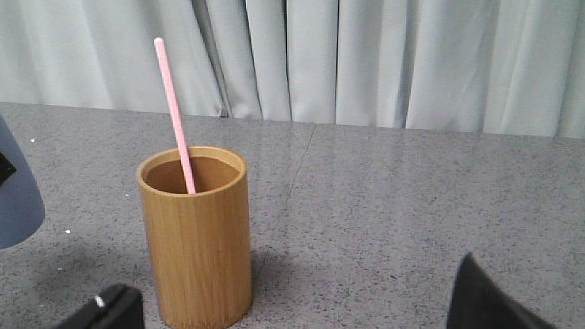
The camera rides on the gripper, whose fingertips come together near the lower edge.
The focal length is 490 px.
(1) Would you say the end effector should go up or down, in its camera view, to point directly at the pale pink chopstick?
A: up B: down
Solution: A: up
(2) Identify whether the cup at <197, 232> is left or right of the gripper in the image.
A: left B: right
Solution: A: left
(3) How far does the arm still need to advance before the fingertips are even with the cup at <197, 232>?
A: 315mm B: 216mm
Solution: B: 216mm
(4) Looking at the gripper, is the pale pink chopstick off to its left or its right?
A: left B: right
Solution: A: left
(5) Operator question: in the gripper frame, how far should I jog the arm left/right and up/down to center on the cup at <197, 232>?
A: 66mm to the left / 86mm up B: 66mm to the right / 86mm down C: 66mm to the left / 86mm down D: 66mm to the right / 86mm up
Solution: C: 66mm to the left / 86mm down
